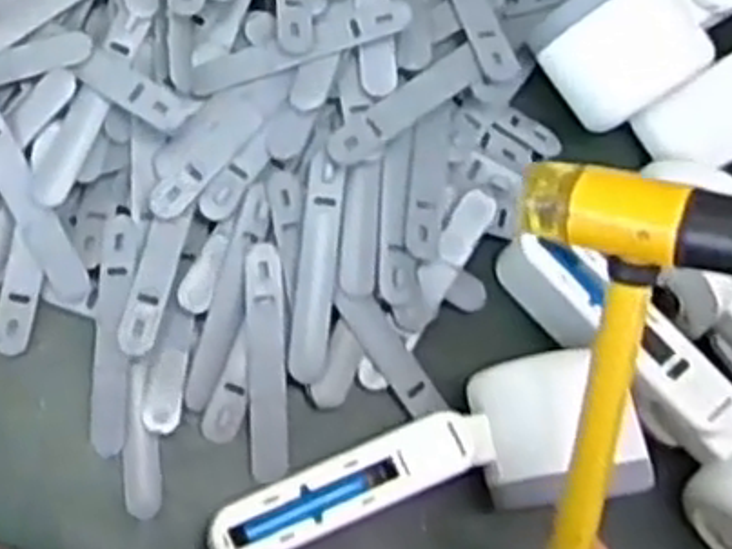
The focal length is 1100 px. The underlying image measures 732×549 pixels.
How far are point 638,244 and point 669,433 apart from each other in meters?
0.155

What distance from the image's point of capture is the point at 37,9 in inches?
17.30

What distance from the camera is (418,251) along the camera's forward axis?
0.462 meters

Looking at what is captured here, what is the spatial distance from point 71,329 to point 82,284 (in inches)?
0.75

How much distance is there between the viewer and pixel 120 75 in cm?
43.5

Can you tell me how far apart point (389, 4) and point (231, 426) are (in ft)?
0.605

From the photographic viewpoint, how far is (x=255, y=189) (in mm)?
449

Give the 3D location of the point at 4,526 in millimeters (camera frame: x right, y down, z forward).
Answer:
(-141, 99, 416)

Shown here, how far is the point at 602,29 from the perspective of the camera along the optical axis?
48.6 centimetres

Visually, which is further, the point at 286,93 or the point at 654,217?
the point at 286,93

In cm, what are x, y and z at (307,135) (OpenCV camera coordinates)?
(-2.5, -5.8, 45.9)

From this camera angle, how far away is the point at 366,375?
46.3 centimetres

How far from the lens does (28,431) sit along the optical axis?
0.425 meters

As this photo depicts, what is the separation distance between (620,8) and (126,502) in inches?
11.37

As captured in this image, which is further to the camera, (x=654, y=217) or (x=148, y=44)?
(x=148, y=44)

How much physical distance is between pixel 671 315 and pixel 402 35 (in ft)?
0.504

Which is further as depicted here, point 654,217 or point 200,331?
point 200,331

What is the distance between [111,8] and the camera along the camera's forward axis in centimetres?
44.8

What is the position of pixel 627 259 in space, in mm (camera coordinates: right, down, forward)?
(76, -5, 348)

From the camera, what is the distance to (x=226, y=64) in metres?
0.457

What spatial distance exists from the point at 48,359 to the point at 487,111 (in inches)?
8.55
